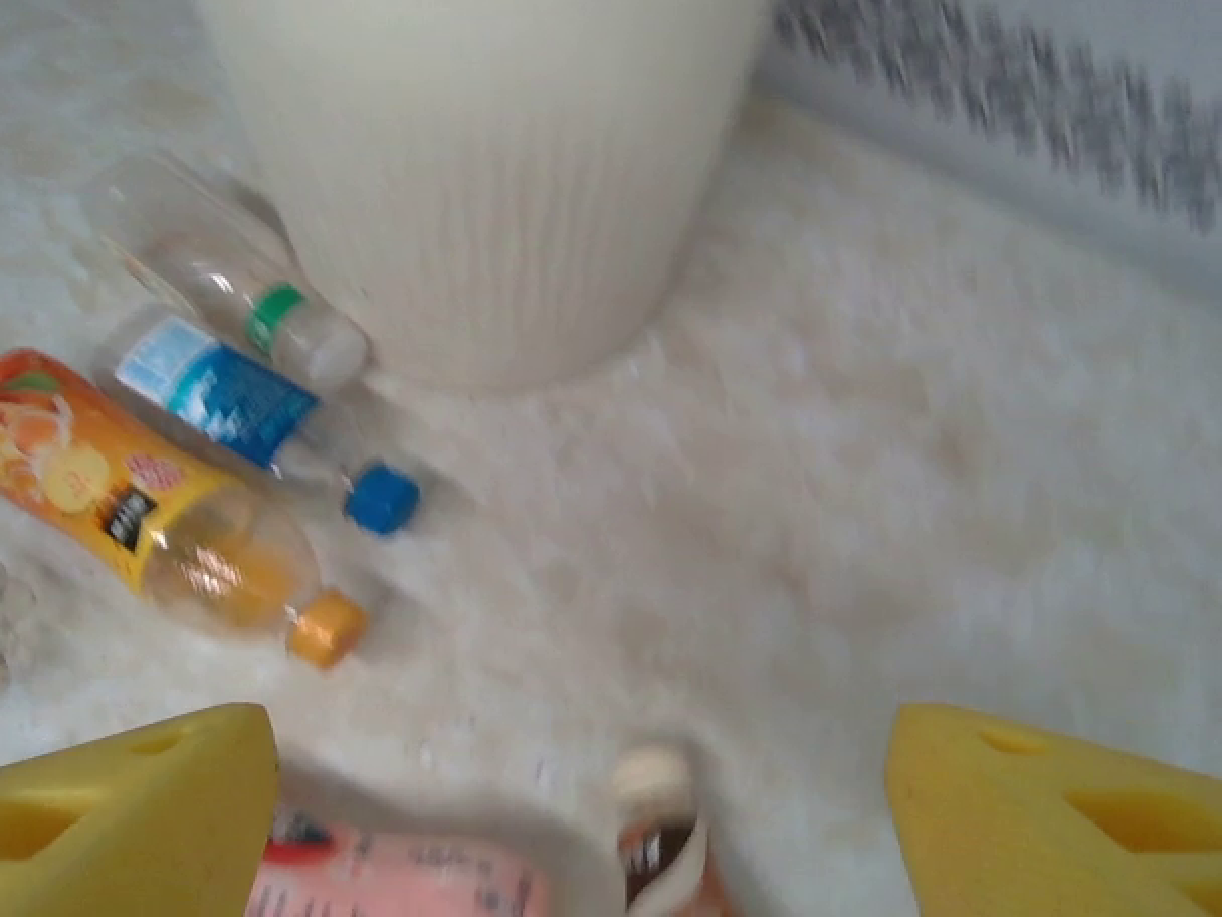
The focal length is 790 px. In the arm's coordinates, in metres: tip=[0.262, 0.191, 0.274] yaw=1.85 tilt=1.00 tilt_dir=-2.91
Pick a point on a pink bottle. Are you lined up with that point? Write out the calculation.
Pink bottle: at (322, 871)
Where the gripper would land if lowered vertically: (534, 861)
Offset right in the picture ≈ -0.072 m
Offset up in the picture ≈ -0.004 m
Picture right, in the arm's axes = (cos(yaw), sin(yaw)) = (cos(1.85), sin(1.85)) = (-0.276, 0.961)
Picture up, in the arm's axes = (-sin(yaw), cos(yaw)) = (-0.961, -0.276)
Move = offset right · picture right + offset up · picture up = -0.072 · (-0.276, 0.961) + (-0.004) · (-0.961, -0.276) = (0.024, -0.068) m
Target = tip + move = (0.262, 0.191) + (0.024, -0.068) = (0.286, 0.123) m
Distance to move = √(0.024² + (-0.068)²) = 0.072 m
Lined up (within 0.02 m)? 0.072 ≥ 0.02, so no
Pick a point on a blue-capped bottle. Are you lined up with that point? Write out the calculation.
Blue-capped bottle: at (187, 385)
Where the gripper would land if lowered vertically: (534, 861)
Offset right in the picture ≈ -0.160 m
Offset up in the picture ≈ 0.187 m
Picture right, in the arm's axes = (cos(yaw), sin(yaw)) = (cos(1.85), sin(1.85)) = (-0.276, 0.961)
Picture up, in the arm's axes = (-sin(yaw), cos(yaw)) = (-0.961, -0.276)
Move = offset right · picture right + offset up · picture up = -0.160 · (-0.276, 0.961) + 0.187 · (-0.961, -0.276) = (-0.136, -0.205) m
Target = tip + move = (0.262, 0.191) + (-0.136, -0.205) = (0.126, -0.014) m
Distance to move = √((-0.136)² + (-0.205)²) = 0.246 m
Lined up (within 0.02 m)? 0.246 ≥ 0.02, so no
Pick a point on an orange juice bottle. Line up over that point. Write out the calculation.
Orange juice bottle: at (197, 543)
Where the gripper would land if lowered vertically: (534, 861)
Offset right in the picture ≈ -0.140 m
Offset up in the picture ≈ 0.114 m
Picture right, in the arm's axes = (cos(yaw), sin(yaw)) = (cos(1.85), sin(1.85)) = (-0.276, 0.961)
Picture up, in the arm's axes = (-sin(yaw), cos(yaw)) = (-0.961, -0.276)
Move = offset right · picture right + offset up · picture up = -0.140 · (-0.276, 0.961) + 0.114 · (-0.961, -0.276) = (-0.071, -0.166) m
Target = tip + move = (0.262, 0.191) + (-0.071, -0.166) = (0.191, 0.025) m
Distance to move = √((-0.071)² + (-0.166)²) = 0.181 m
Lined up already (within 0.02 m)? 0.181 ≥ 0.02, so no
